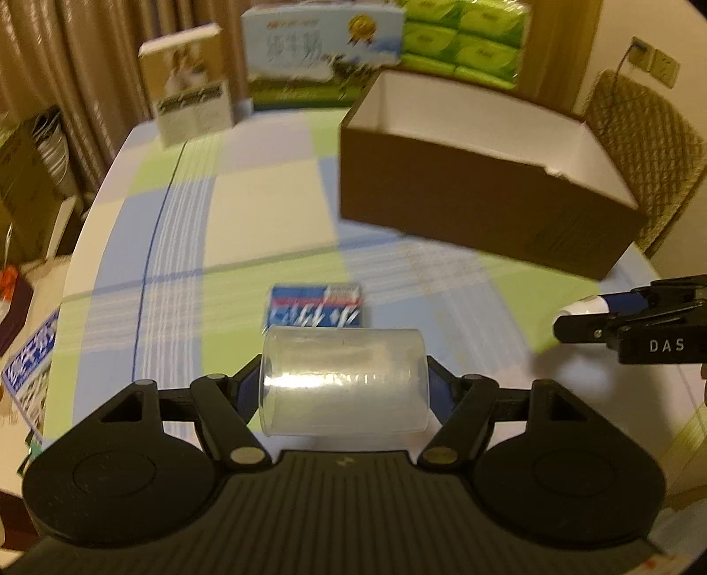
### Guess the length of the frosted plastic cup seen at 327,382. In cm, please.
My estimate is 6.7 cm.

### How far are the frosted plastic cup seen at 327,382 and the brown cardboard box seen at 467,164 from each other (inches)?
Roughly 9.1 in.

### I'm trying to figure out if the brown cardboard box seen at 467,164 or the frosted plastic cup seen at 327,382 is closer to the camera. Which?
The nearer one is the frosted plastic cup.

